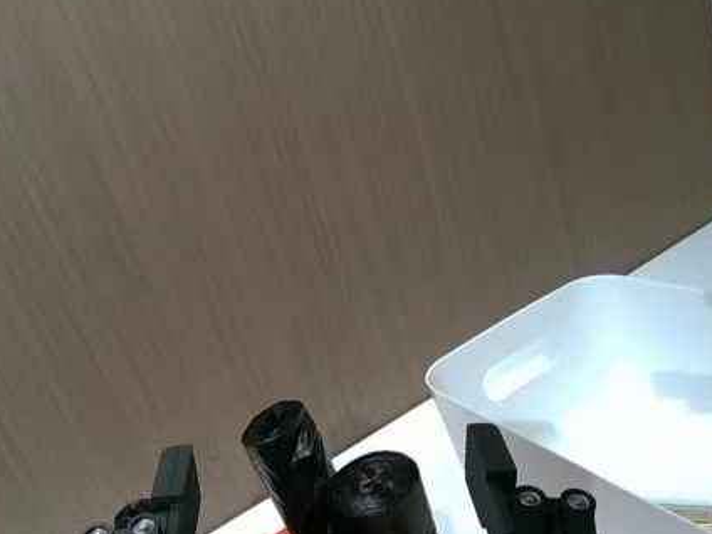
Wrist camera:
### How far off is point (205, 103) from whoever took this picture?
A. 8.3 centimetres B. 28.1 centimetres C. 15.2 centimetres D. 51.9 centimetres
D. 51.9 centimetres

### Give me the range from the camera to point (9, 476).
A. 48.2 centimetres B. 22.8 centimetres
A. 48.2 centimetres

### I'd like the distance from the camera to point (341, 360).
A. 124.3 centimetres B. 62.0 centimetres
B. 62.0 centimetres

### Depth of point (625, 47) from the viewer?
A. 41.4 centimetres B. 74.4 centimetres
B. 74.4 centimetres

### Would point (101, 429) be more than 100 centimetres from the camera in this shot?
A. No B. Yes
A. No

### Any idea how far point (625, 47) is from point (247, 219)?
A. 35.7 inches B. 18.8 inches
B. 18.8 inches

